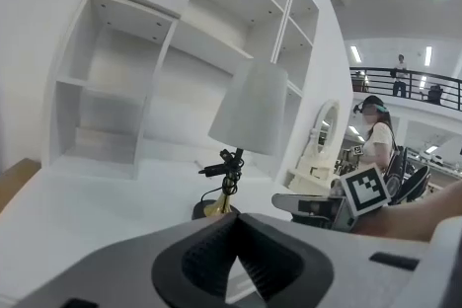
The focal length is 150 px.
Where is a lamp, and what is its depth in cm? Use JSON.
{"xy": [250, 115], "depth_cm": 26.3}
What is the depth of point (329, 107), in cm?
139.0
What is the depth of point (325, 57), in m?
1.238
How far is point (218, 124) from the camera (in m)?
0.282
